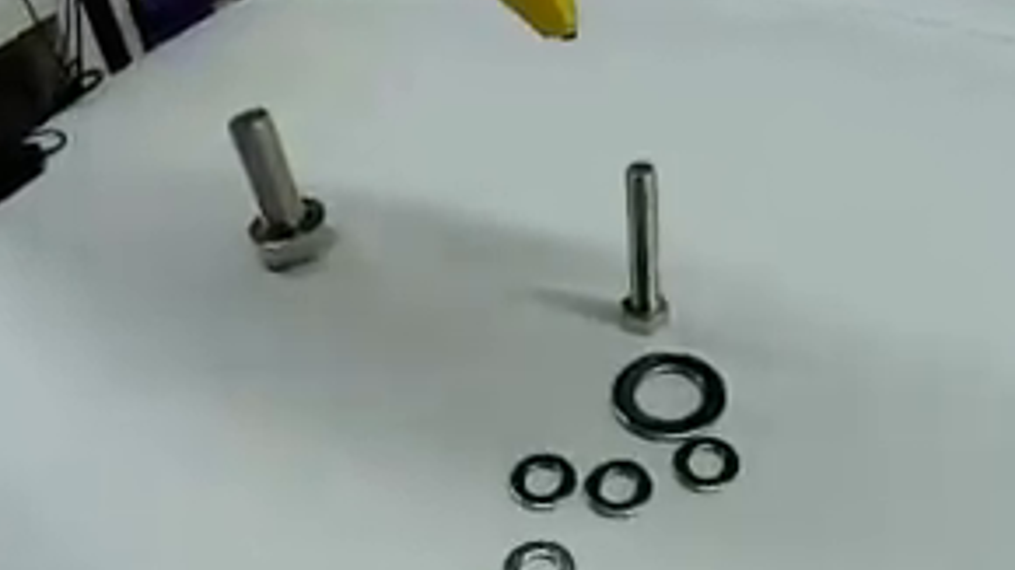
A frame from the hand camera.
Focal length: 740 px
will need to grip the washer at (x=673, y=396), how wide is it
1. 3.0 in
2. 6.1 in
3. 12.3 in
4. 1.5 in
4. 1.5 in
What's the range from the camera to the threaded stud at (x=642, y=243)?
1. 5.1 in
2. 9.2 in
2. 9.2 in
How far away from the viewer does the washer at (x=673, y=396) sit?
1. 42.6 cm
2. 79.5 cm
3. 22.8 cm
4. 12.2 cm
3. 22.8 cm
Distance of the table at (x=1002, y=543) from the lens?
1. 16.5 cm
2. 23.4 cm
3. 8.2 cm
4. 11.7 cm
1. 16.5 cm
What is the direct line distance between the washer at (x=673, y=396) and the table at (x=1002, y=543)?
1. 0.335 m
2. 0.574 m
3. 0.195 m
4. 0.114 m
4. 0.114 m
